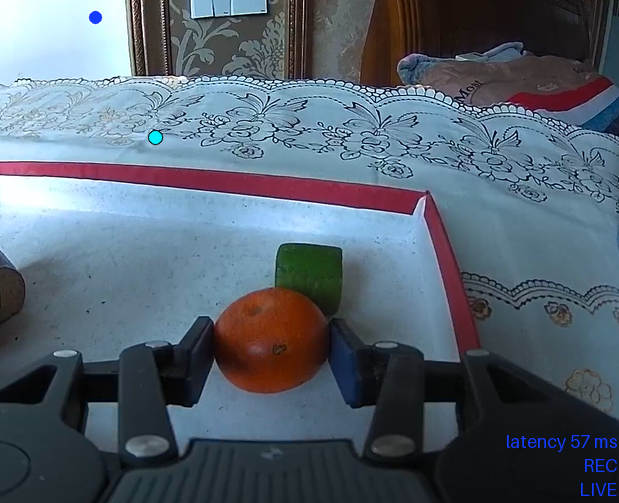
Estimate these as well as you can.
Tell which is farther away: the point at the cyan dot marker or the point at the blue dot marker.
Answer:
The point at the blue dot marker.
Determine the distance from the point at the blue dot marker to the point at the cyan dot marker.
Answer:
51.8 cm.
